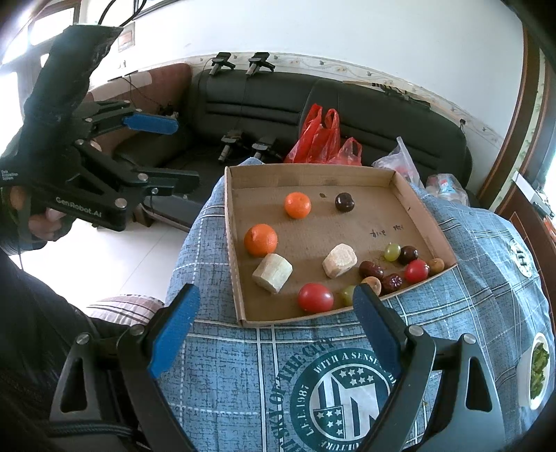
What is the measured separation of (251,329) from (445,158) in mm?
1264

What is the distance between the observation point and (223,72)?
1068 mm

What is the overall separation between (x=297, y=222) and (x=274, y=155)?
82.3 cm

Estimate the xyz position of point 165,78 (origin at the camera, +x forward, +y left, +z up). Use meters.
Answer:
(1.038, 0.735, 1.018)

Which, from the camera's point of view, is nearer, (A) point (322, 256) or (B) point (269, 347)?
(B) point (269, 347)

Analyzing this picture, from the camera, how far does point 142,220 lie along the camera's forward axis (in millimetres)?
1173

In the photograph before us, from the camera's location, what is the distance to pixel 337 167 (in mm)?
316

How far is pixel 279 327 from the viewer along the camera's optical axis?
19.6 cm

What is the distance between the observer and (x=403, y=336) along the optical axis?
6.7 cm

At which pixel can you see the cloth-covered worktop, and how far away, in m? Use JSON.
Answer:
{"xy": [222, 365], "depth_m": 0.160}

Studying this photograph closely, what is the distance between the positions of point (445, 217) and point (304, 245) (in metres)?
0.302

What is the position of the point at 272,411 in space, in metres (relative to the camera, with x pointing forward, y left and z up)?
(0.136, 0.002, -0.158)

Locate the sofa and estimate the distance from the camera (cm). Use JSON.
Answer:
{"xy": [278, 101], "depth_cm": 102.1}

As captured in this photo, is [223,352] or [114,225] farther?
[223,352]

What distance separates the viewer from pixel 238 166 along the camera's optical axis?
28.2 cm

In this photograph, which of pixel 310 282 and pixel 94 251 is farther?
pixel 94 251

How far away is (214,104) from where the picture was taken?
112.8cm

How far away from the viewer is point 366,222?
29.0 cm

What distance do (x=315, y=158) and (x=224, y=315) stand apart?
96.7 cm
